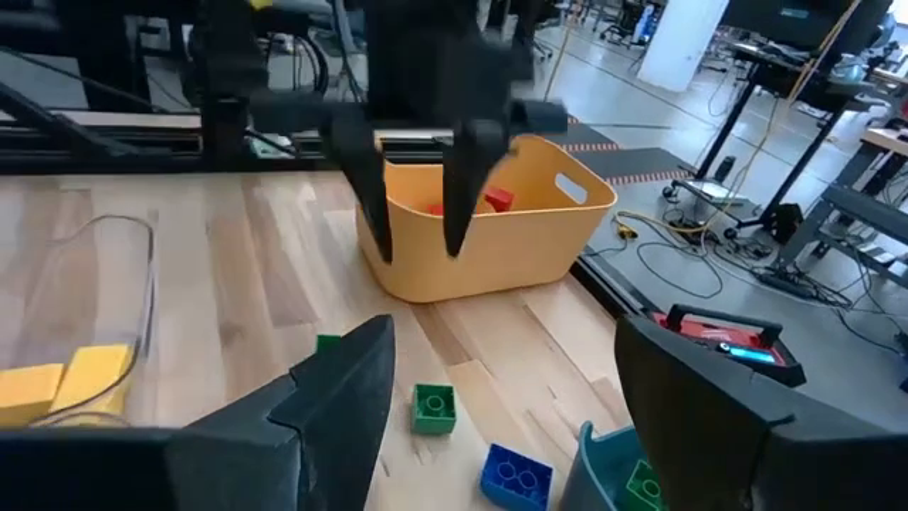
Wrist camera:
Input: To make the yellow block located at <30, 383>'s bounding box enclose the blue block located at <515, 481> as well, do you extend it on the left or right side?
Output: Right.
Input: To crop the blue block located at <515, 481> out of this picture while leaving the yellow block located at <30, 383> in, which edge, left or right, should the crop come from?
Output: Right.
